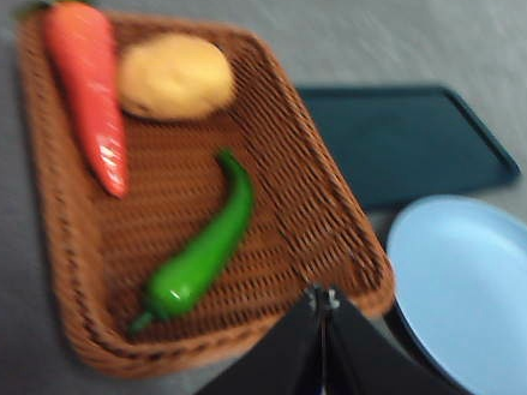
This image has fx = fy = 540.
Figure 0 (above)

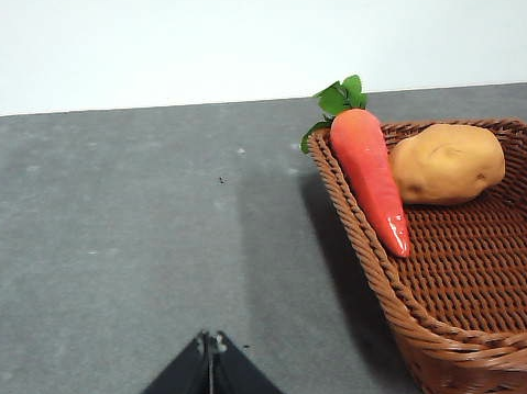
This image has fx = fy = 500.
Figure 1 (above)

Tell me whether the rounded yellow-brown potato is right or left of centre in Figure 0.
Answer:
left
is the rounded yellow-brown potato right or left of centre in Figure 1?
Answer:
right
